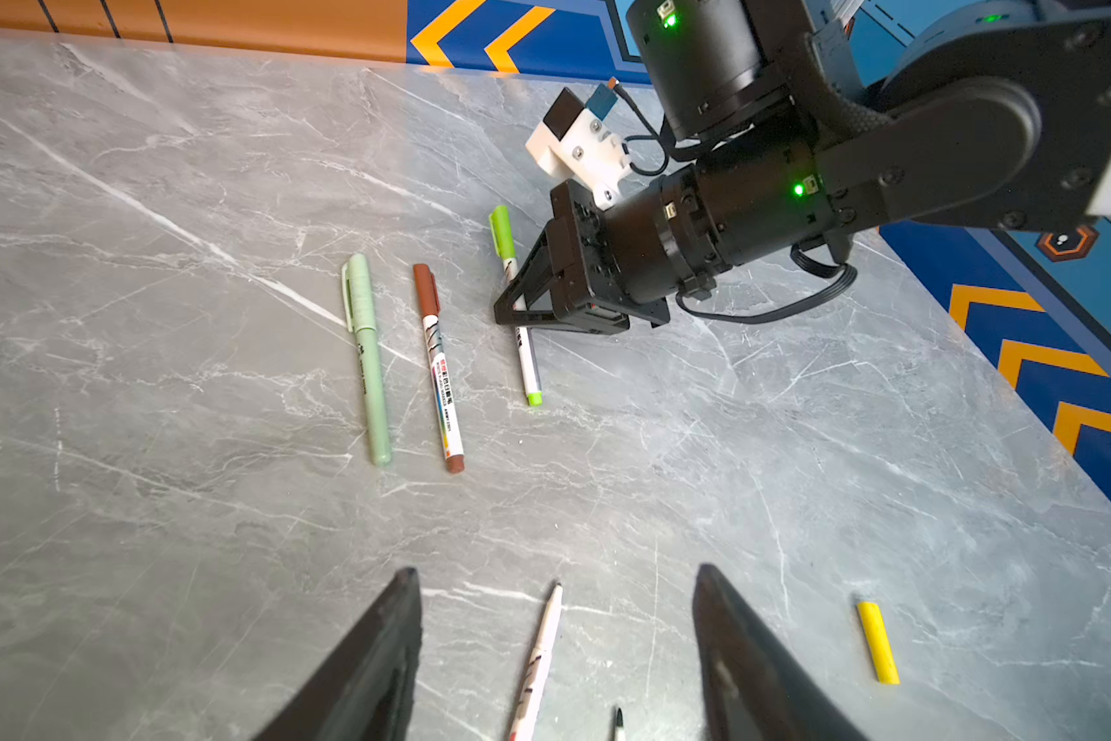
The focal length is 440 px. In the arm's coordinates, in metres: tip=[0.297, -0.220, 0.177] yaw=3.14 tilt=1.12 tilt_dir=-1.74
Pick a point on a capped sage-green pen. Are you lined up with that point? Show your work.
Capped sage-green pen: pixel (368, 361)
Going straight down, the gripper lands at: (456, 641)
Offset right in the image ≈ -0.071 m
Offset up in the image ≈ 0.131 m
Image right, in the arm's axes = (cos(yaw), sin(yaw)) = (cos(3.14), sin(3.14)) = (-1.000, 0.002)
Image up, in the arm's axes = (-sin(yaw), cos(yaw)) = (-0.002, -1.000)
Move = offset right · image right + offset up · image up = -0.071 · (-1.000, 0.002) + 0.131 · (-0.002, -1.000) = (0.071, -0.131) m
New position = tip + move = (0.297, -0.220) + (0.071, -0.131) = (0.368, -0.351) m
Length of the move = √(0.071² + (-0.131)²) = 0.149 m
Lined up (within 0.02 m)? 0.149 ≥ 0.02, so no
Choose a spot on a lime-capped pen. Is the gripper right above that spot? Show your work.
Lime-capped pen: pixel (528, 361)
Going straight down, the gripper lands at: (456, 641)
Offset right in the image ≈ 0.027 m
Offset up in the image ≈ 0.151 m
Image right, in the arm's axes = (cos(yaw), sin(yaw)) = (cos(3.14), sin(3.14)) = (-1.000, 0.002)
Image up, in the arm's axes = (-sin(yaw), cos(yaw)) = (-0.002, -1.000)
Move = offset right · image right + offset up · image up = 0.027 · (-1.000, 0.002) + 0.151 · (-0.002, -1.000) = (-0.027, -0.151) m
New position = tip + move = (0.297, -0.220) + (-0.027, -0.151) = (0.270, -0.371) m
Length of the move = √((-0.027)² + (-0.151)²) = 0.153 m
Lined up (within 0.02 m)? 0.153 ≥ 0.02, so no
